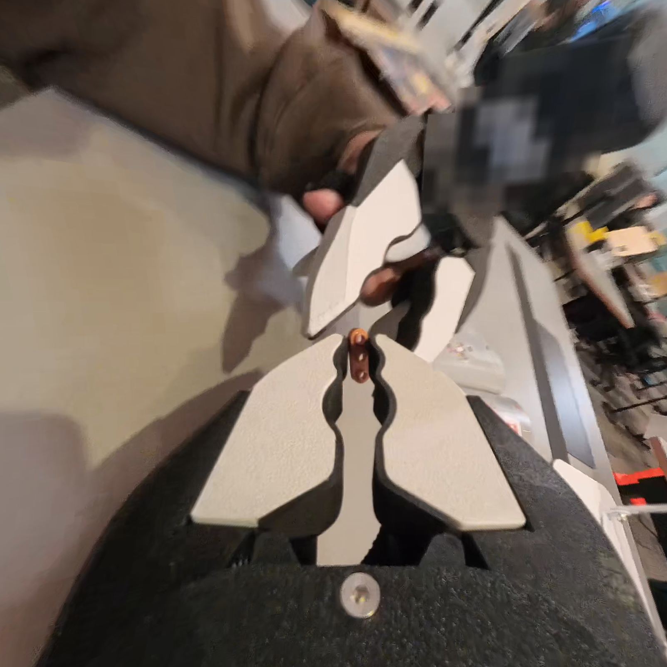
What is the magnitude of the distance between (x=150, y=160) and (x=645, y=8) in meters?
0.271

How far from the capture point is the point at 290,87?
0.222 meters

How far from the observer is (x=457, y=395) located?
3.65 inches

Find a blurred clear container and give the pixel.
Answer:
[473, 365]

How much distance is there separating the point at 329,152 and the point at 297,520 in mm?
224

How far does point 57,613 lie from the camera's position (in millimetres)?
125

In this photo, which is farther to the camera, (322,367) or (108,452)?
(108,452)

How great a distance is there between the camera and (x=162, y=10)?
0.684 feet

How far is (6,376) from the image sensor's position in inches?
6.06

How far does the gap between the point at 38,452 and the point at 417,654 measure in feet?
0.556

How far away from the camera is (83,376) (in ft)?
0.554

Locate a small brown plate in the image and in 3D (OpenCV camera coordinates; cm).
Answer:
[358,360], at (1.1, 1.2, 13.7)

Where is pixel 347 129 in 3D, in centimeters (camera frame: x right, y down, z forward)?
(1.1, -12.6, 22.1)

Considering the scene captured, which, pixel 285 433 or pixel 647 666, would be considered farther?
pixel 285 433

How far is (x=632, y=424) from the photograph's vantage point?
138.03 inches

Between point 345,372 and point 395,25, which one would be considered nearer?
point 345,372

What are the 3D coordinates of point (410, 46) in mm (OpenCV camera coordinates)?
(124, -443, 556)

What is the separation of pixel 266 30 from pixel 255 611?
292 mm

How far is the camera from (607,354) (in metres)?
3.442
